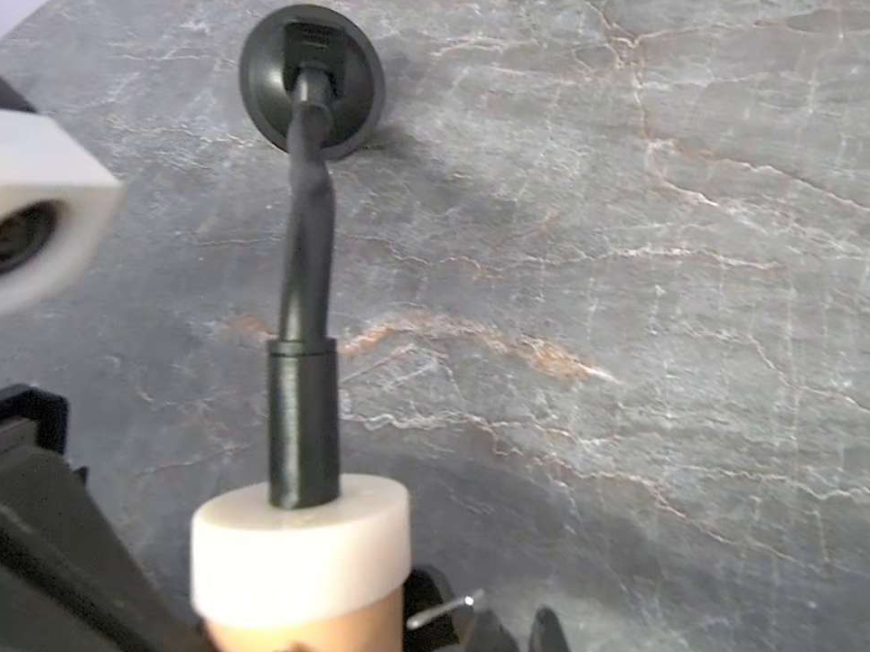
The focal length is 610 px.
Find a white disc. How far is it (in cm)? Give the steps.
Pixel: (296, 557)
Edge pixels: (190, 563), (410, 541)
Size in the image = √((410 - 190)² + (563 - 541)²) = 221 px
Actual size ≈ 4.6 cm
Distance from the camera = focal length × actual size / size in the image = 610 × 4.6 / 221 = 12.7 cm
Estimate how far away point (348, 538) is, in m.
0.127
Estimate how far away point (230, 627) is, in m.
0.125
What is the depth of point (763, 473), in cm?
18.4
